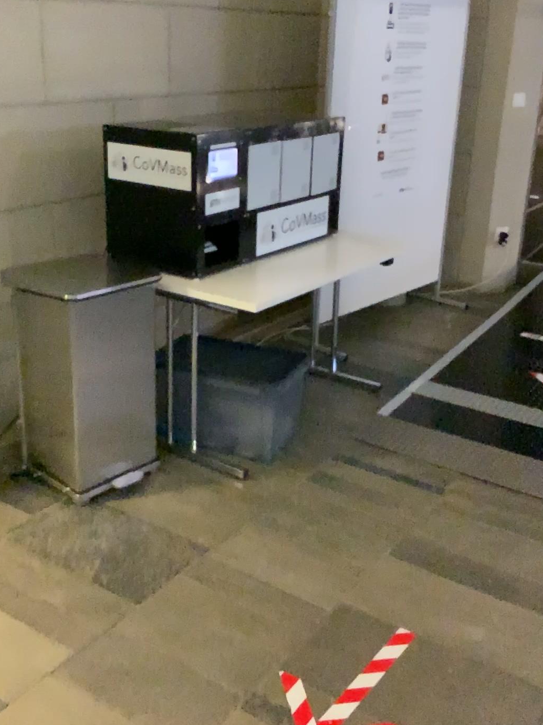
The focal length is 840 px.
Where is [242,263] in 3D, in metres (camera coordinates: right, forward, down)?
(-0.11, 3.23, -0.38)

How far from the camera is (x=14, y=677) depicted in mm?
2137

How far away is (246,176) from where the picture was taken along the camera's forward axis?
10.5 ft

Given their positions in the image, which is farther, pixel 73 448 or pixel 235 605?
pixel 73 448

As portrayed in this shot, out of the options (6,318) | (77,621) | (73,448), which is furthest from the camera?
(6,318)

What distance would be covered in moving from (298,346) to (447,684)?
6.86ft

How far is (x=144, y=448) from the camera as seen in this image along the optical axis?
323 centimetres

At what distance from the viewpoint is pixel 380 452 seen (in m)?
3.37

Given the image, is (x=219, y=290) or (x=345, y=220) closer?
(x=219, y=290)

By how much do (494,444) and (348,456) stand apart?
23.9 inches

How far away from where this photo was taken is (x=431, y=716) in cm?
208

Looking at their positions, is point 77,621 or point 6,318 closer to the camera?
point 77,621

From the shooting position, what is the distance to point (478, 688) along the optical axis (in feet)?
7.12

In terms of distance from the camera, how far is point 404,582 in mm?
2567

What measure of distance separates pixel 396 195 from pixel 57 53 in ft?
6.68

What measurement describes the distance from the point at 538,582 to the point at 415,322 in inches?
93.0

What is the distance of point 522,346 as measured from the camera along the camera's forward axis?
4.31 meters

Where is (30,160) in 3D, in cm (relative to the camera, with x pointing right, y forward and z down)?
(-97, 334, -81)

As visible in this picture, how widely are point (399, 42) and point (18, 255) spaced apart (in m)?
2.25

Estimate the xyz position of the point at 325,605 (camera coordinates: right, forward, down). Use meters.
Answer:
(0.15, 2.45, 0.70)

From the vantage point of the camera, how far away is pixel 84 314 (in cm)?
269

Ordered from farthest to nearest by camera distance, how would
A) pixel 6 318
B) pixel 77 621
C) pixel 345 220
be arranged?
pixel 345 220, pixel 6 318, pixel 77 621

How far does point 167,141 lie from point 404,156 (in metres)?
1.90
